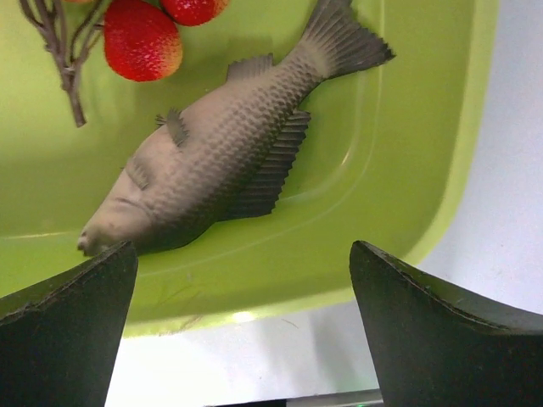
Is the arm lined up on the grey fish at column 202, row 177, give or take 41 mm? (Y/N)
Y.
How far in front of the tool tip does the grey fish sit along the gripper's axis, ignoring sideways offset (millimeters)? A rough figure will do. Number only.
54
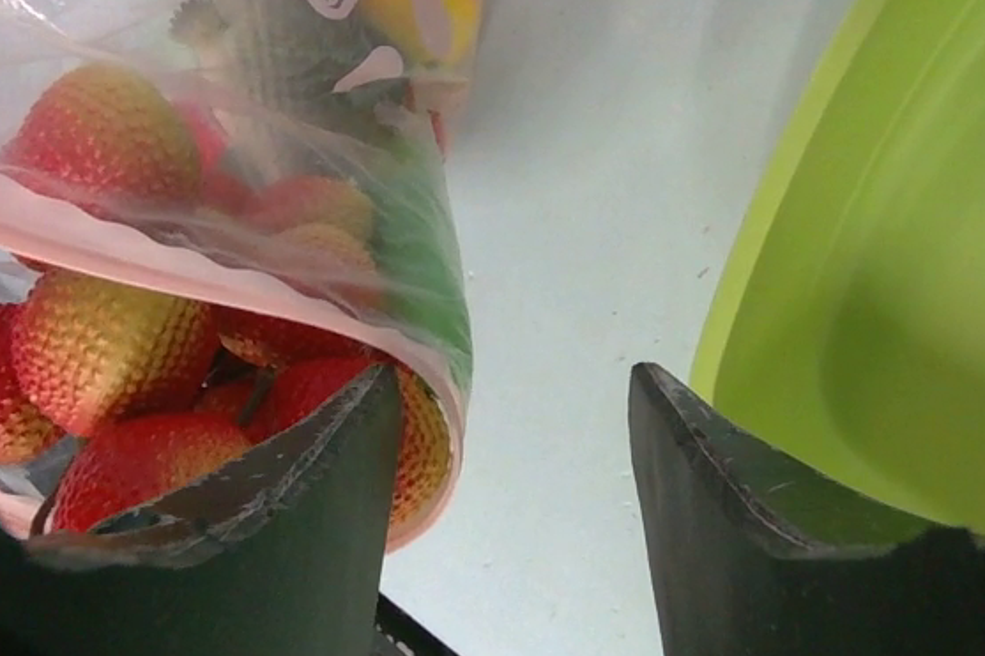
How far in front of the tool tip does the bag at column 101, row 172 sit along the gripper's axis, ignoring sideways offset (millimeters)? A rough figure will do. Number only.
30
